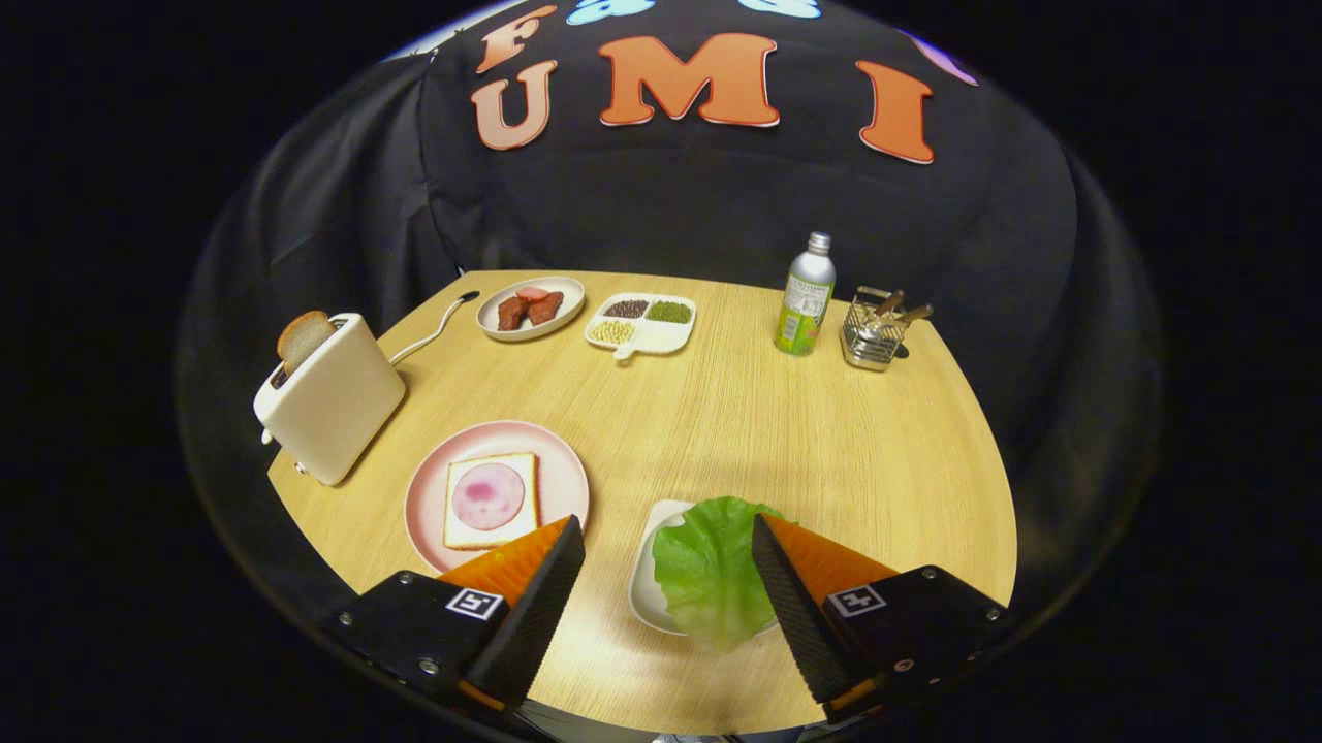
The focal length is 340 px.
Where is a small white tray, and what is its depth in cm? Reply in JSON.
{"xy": [658, 336], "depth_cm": 48.9}
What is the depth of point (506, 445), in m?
0.344
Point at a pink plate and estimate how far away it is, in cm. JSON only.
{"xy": [498, 437], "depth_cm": 34.5}
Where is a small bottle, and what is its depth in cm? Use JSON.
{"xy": [810, 285], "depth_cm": 37.8}
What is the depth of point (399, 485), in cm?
30.1
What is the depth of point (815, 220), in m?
0.540
